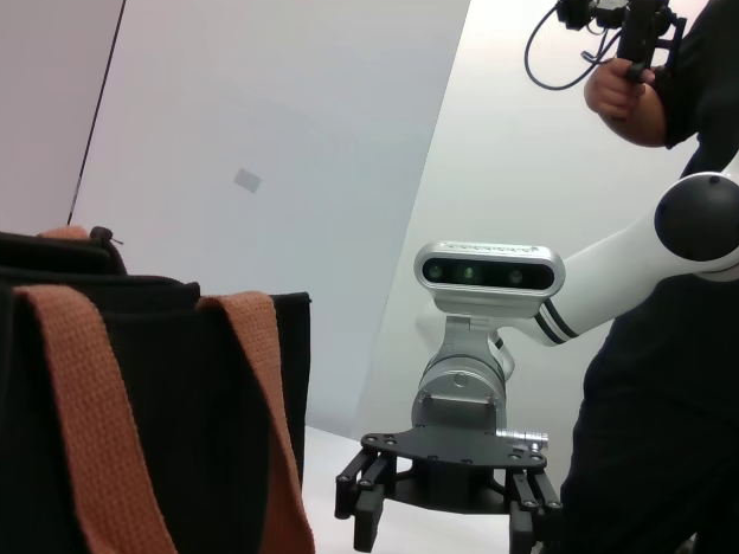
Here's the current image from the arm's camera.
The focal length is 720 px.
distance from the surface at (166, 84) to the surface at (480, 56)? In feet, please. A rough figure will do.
Estimated: 3 feet.

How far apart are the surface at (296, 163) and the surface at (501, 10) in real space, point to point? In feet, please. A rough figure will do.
Roughly 3 feet in a straight line.

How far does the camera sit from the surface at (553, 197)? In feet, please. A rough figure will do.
5 feet.

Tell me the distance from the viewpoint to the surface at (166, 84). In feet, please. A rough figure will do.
Close to 3 feet.

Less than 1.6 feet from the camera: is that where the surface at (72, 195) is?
no

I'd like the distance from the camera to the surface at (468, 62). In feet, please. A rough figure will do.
Close to 5 feet.

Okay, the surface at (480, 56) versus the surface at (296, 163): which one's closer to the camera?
The surface at (296, 163) is the nearer one.

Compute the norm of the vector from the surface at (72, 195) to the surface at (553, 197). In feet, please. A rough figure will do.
Just about 3 feet.

